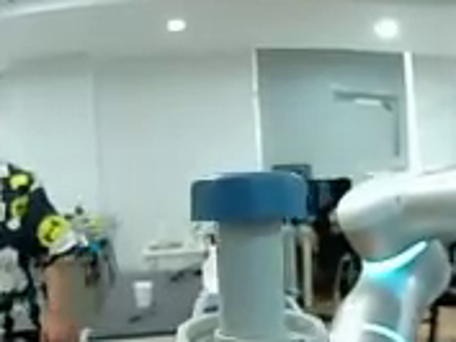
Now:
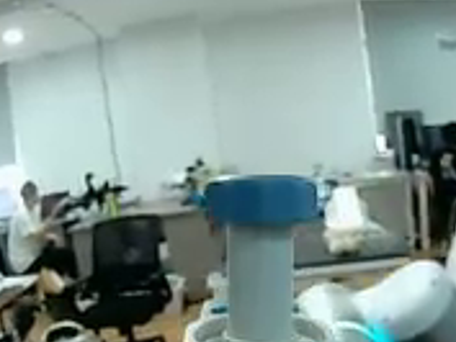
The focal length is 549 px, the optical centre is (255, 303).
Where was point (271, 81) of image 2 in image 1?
[159, 127]
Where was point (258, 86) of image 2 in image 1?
[146, 132]
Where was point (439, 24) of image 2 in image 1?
[334, 75]
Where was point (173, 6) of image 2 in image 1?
[66, 43]
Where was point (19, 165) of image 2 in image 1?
out of view
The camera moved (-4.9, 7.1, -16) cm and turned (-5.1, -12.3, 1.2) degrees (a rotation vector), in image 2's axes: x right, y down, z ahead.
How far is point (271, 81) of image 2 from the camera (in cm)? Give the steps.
In image 1: (159, 127)
Lens distortion: too large to triangulate
Depth by eye ~ 509.5 cm
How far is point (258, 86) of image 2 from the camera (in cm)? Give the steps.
In image 1: (146, 132)
Lens distortion: too large to triangulate
Depth by eye ~ 511.2 cm
